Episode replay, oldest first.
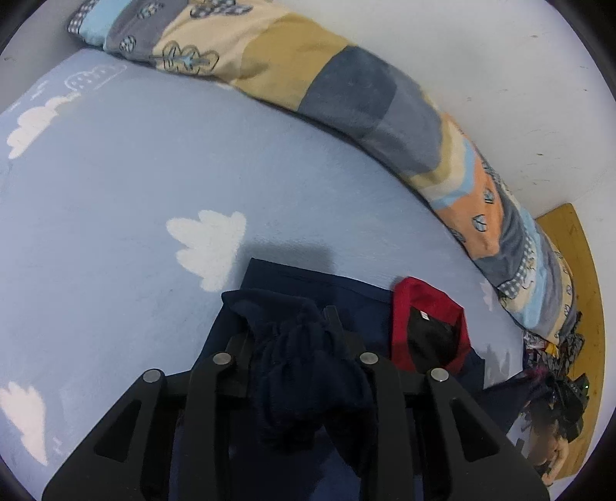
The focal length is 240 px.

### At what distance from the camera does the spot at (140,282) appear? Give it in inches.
The spot at (140,282) sits about 7.0 in away.

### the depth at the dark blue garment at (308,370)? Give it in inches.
2.8 in or so.

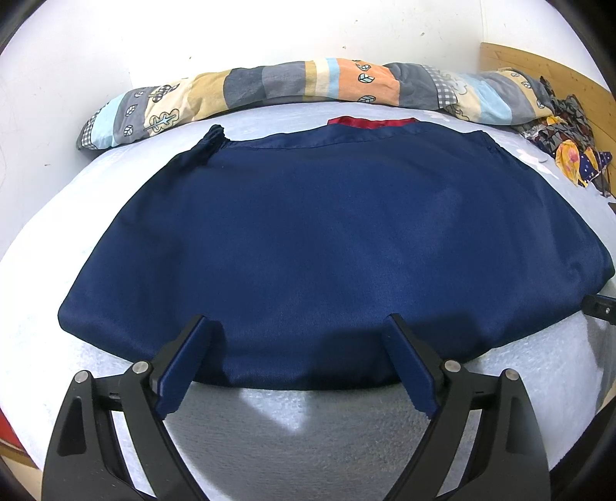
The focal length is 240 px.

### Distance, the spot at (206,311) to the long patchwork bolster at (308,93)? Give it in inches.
approx 24.8 in

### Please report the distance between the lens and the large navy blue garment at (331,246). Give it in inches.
Estimated at 5.6 in.

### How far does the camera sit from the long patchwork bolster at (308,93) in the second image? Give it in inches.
Maybe 21.3 in.

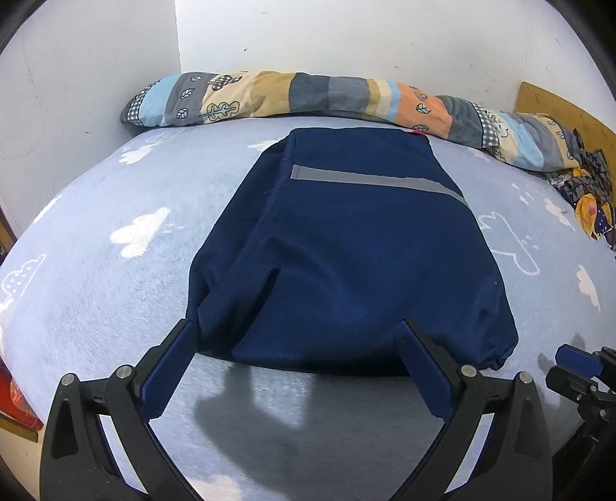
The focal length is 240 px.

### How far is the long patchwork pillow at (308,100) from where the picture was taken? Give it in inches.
That's 22.2 in.

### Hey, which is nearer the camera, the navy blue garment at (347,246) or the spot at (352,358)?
The spot at (352,358) is in front.

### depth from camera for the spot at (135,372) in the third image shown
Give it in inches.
Somewhere near 2.4 in.

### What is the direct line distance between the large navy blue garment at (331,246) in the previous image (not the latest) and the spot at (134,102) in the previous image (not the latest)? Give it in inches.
Around 32.4 in.

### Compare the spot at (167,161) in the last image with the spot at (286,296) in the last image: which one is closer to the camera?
It's the spot at (286,296) in the last image.

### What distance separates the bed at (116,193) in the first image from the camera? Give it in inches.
Looks like 7.6 in.

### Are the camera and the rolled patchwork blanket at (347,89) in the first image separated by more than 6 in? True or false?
True.

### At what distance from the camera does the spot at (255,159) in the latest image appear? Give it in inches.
About 15.2 in from the camera.

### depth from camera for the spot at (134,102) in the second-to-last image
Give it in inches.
Looks like 20.5 in.

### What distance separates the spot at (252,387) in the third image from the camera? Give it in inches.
5.5 in.

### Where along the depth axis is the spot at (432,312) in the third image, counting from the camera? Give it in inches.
5.3 in, roughly.

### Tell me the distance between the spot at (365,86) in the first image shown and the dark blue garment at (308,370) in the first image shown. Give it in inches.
roughly 15.7 in

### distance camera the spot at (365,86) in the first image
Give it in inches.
The spot at (365,86) in the first image sits about 12.1 in away.

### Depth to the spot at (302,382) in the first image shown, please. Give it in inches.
I'd estimate 2.7 in.

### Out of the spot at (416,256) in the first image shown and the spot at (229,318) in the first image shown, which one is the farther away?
Probably the spot at (416,256) in the first image shown.

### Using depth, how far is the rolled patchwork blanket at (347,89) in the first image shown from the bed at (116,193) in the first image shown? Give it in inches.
That's roughly 14.1 in.

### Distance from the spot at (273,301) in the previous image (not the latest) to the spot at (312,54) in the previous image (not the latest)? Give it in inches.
approx 46.9 in

